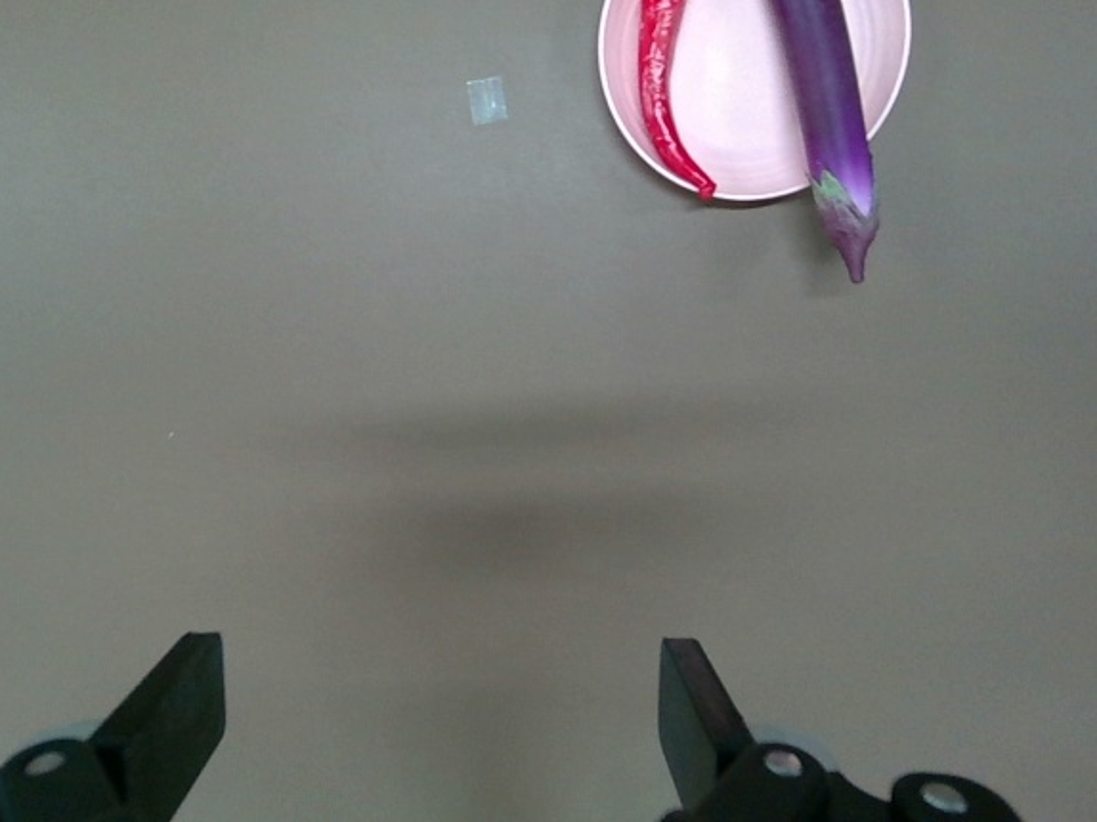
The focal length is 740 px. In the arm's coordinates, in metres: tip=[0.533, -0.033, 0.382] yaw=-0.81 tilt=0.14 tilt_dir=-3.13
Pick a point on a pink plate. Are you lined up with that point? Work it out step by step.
Pink plate: pixel (742, 115)
Where the gripper would land: (526, 356)
Error right in the picture ≈ 0.148 m
Error up in the picture ≈ 0.164 m
Picture right, in the arm's axes = (cos(yaw), sin(yaw)) = (cos(-0.81), sin(-0.81)) = (0.689, -0.724)
Picture up, in the arm's axes = (-sin(yaw), cos(yaw)) = (0.724, 0.689)
Move = error right × picture right + error up × picture up = 0.148 × (0.689, -0.724) + 0.164 × (0.724, 0.689) = (0.221, 0.006) m
Goal = tip + move = (0.533, -0.033) + (0.221, 0.006) = (0.754, -0.027) m
Distance to move = √(0.221² + 0.006²) = 0.221 m
Lined up (within 0.02 m)? 0.221 ≥ 0.02, so no
